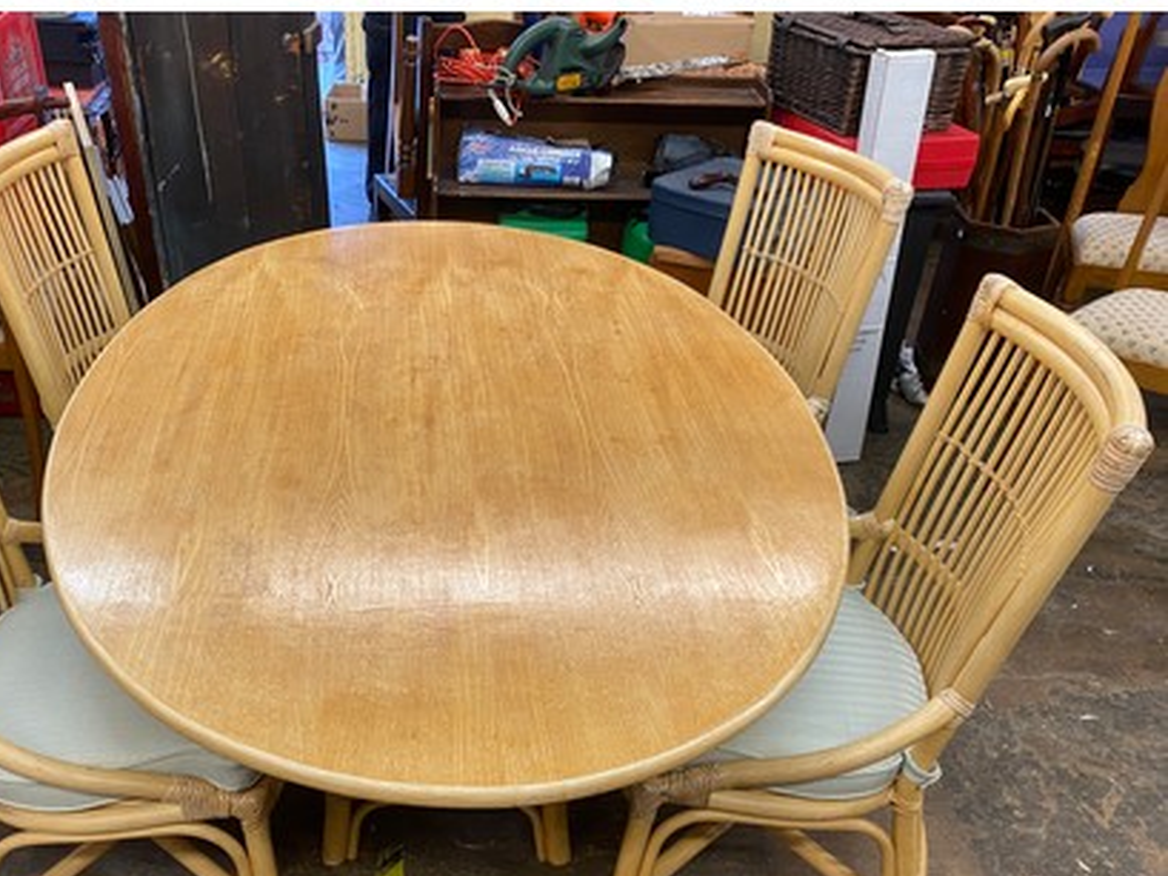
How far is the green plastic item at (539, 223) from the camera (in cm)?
319.1
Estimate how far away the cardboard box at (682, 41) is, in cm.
331.1
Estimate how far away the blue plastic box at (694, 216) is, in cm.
286.7
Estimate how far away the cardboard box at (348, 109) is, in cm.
543.4
